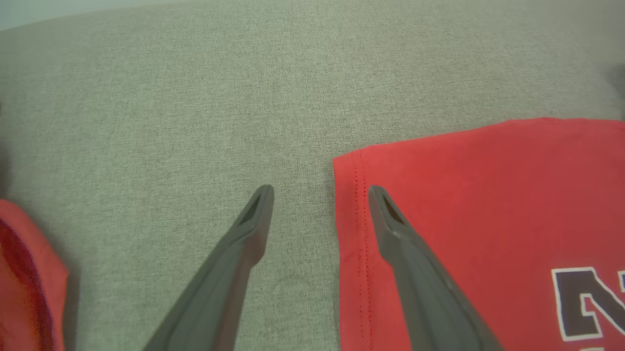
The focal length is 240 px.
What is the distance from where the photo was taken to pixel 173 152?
165mm

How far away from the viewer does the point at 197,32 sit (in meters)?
0.207

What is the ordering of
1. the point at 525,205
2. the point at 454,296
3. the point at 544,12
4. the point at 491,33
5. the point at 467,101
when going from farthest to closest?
1. the point at 544,12
2. the point at 491,33
3. the point at 467,101
4. the point at 525,205
5. the point at 454,296

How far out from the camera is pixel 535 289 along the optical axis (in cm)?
14.6

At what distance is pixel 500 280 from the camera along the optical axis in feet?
0.482

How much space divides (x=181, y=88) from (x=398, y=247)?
0.193 metres

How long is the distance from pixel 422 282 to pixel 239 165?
132 mm

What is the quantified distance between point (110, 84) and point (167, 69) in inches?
1.86

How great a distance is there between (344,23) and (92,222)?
25.3cm

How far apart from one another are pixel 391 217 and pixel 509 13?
0.302 metres

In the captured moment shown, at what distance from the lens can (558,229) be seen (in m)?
0.157

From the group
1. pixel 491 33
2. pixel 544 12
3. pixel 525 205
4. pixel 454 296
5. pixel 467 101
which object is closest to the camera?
pixel 454 296

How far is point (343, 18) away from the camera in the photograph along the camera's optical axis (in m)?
0.219

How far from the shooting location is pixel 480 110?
0.185 meters

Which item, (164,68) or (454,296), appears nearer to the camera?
(454,296)

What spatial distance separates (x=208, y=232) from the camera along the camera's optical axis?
14.8 centimetres

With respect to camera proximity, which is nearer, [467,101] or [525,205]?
[525,205]

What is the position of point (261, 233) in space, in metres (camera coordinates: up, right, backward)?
(-0.018, -0.019, -0.087)

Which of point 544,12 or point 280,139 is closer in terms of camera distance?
point 280,139

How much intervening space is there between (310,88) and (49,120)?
20.6 cm

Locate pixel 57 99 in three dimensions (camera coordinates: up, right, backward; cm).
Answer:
(7.0, -20.8, -18.1)

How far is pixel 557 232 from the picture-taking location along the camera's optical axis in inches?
6.17

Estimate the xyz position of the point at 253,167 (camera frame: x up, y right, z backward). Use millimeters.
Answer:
(13, -41, -162)
